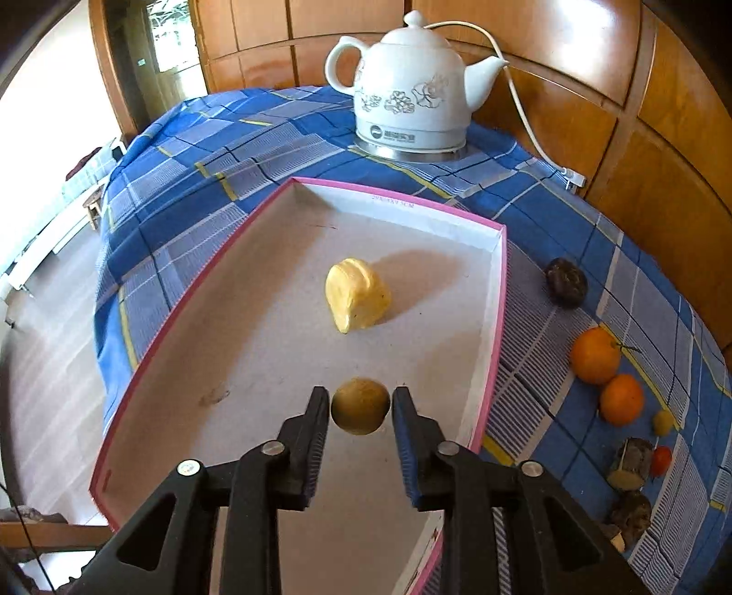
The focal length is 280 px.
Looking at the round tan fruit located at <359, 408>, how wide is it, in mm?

approx. 23 mm

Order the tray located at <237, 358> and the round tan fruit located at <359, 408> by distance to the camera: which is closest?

the round tan fruit

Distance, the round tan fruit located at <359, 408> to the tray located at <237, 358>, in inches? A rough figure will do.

approx. 4 in

